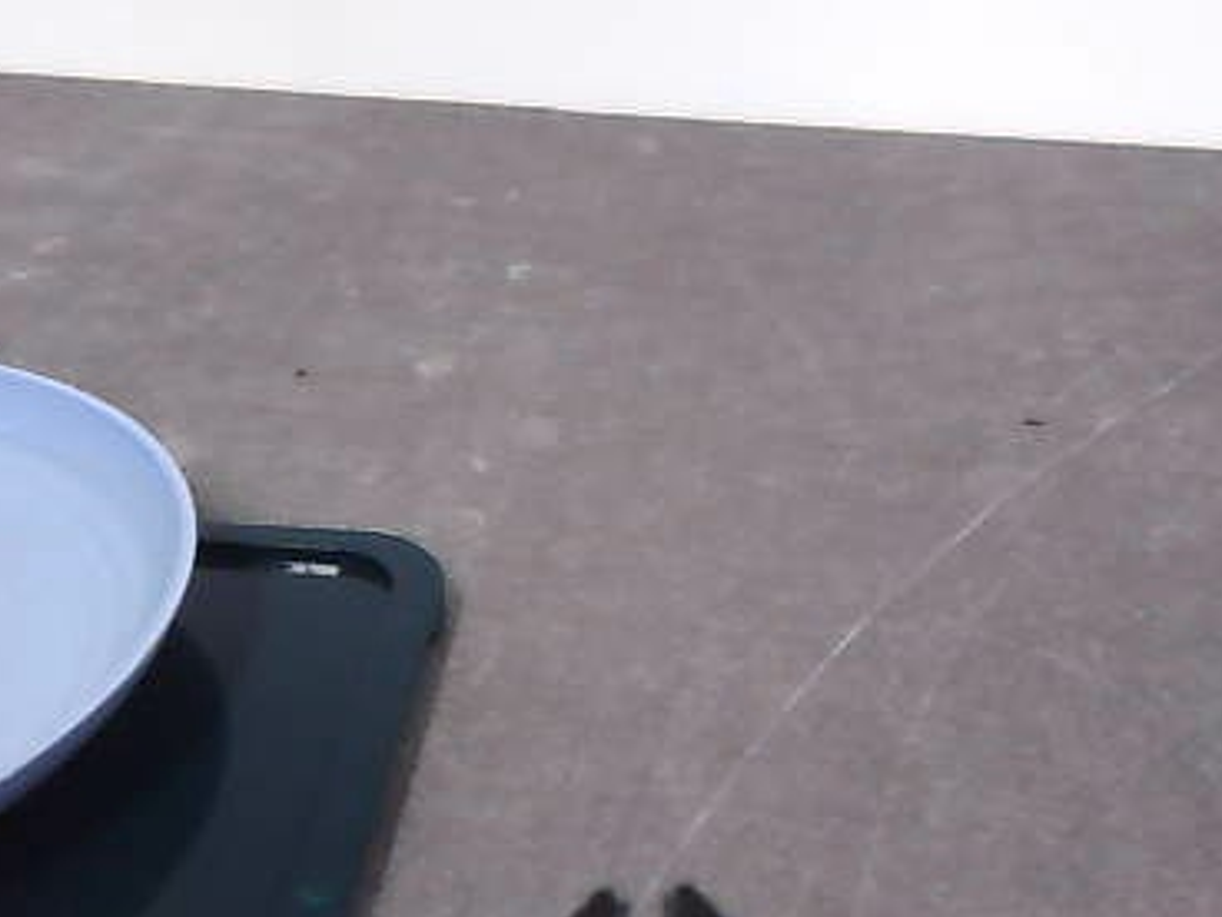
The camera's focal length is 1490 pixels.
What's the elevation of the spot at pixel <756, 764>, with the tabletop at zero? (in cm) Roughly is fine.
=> 0 cm.
